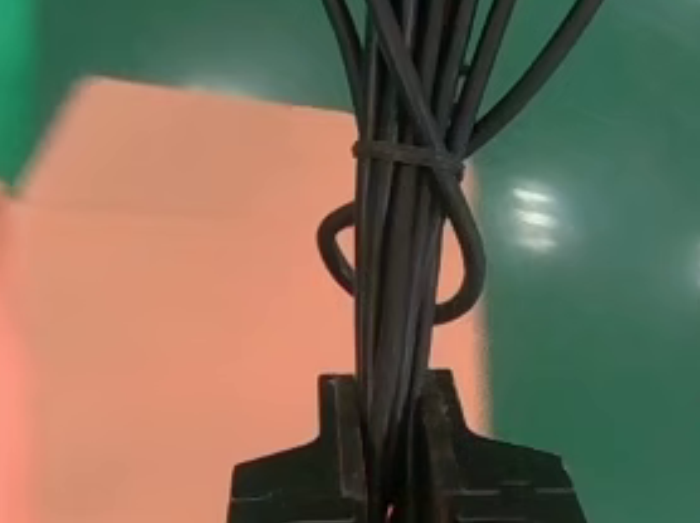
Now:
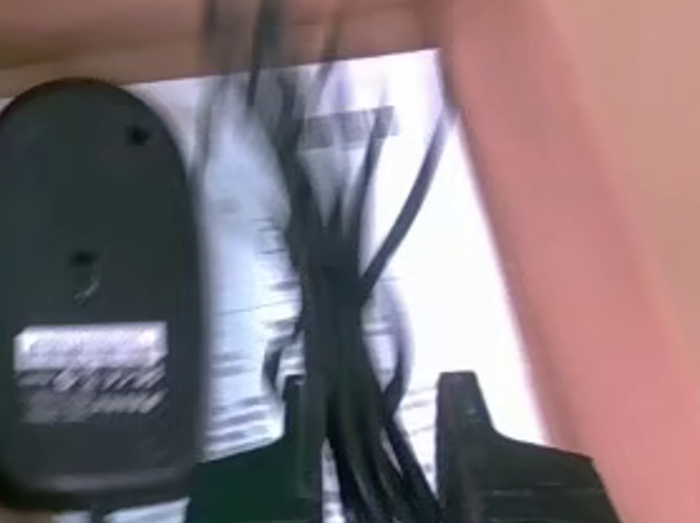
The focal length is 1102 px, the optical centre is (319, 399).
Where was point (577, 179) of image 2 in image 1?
[4, 413]
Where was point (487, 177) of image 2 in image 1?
out of view
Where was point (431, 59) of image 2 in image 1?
out of view
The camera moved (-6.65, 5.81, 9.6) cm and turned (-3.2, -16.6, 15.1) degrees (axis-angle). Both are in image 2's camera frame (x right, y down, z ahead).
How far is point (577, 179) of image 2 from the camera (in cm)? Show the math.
Same point in image 1: (4, 413)
Lens distortion: small
Corrected for the turn = (4, 413) rotated by (3.2, 16.6, -15.1) degrees = (334, 390)
Disparity in x = 334 − 577 = -243 px
Pixels from centre = 334 − 319 = 15 px
Depth = (focal length × move right − pixels from centre × move ahead) / disparity = (1102 × (-6.65) − 15 × 9.6) / (-243) = (-7328.3 − 144) / (-243) = -7472.3 / (-243) = 30.8 cm
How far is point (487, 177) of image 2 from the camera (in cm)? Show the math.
Same point in image 1: out of view, so can't triangulate
Depth ≈ 33.4 cm
